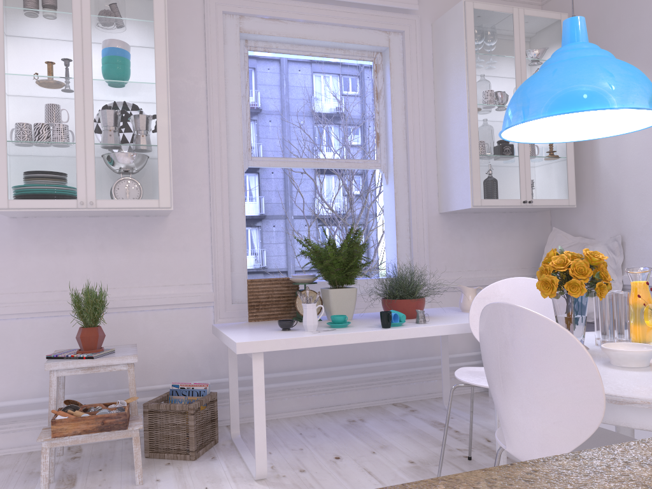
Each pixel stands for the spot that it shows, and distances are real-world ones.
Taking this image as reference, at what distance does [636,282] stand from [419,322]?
1.08 meters

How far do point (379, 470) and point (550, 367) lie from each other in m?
1.47

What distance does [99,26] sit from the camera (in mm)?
2821

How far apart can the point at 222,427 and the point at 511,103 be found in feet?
7.71

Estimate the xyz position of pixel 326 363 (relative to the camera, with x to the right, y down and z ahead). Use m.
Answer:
(0.00, 0.75, 3.58)

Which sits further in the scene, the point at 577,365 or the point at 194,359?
the point at 194,359

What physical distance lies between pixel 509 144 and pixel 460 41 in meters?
0.72

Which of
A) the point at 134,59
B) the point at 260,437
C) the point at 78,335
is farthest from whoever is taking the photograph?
the point at 134,59

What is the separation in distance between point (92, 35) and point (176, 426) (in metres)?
1.98

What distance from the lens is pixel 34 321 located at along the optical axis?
3.04 meters

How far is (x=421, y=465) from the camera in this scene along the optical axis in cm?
257

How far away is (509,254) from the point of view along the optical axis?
4063 millimetres

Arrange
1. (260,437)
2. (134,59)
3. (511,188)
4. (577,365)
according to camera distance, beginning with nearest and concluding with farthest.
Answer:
(577,365)
(260,437)
(134,59)
(511,188)

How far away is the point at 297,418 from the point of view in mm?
3385

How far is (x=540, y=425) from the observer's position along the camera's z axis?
4.36ft

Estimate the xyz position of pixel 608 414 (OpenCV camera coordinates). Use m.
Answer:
(0.67, 0.40, 1.34)

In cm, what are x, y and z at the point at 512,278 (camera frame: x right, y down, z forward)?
(85, 16, 258)

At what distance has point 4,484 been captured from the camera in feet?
8.27

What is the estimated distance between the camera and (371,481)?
7.94 ft

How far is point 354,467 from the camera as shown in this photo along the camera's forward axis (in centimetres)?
259

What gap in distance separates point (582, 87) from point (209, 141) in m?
2.15

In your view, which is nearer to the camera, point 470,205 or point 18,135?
point 18,135
